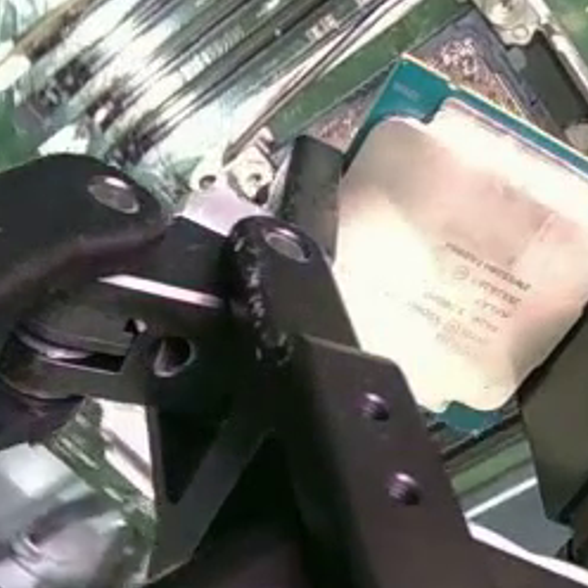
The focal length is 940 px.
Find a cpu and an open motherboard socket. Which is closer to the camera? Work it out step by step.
Cpu: pixel (465, 259), depth ≈ 14.2 cm
Open motherboard socket: pixel (465, 53), depth ≈ 21.4 cm
Depths: 14.2 < 21.4
Answer: cpu
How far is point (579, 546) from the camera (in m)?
0.121
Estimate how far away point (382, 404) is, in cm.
8.7
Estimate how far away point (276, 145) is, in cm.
22.7
